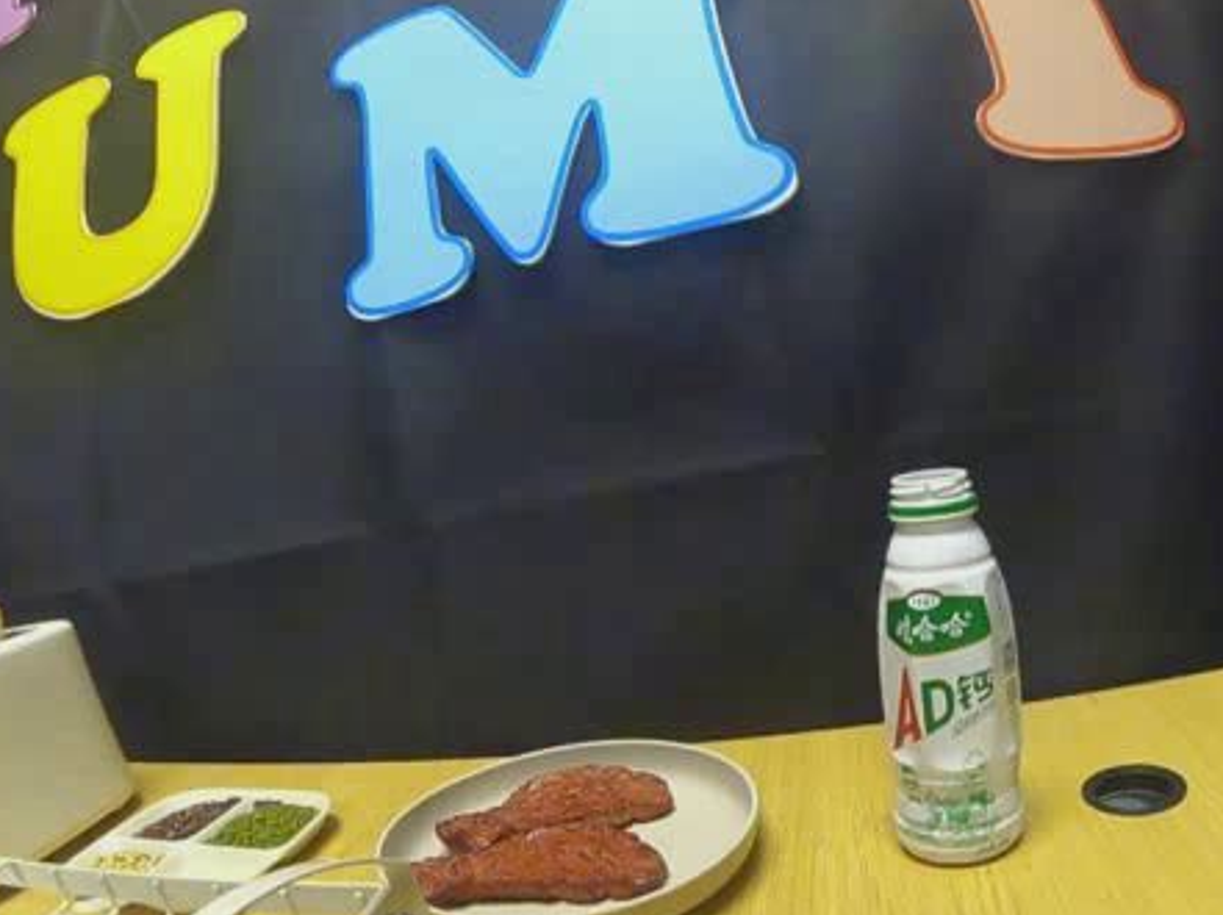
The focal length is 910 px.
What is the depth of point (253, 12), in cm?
56.9
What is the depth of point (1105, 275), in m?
0.53
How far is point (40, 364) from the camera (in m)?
0.64
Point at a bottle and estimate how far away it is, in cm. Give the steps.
Position in the image: (952, 669)
Opposite edges: (877, 673), (1017, 660)
Size in pixels = √((1017 − 877)² + (673 − 660)²) = 141 px
Real size ≈ 6.0 cm
Distance from the camera = focal length × real size / size in pixels = 910 × 6.0 / 141 = 38.7 cm
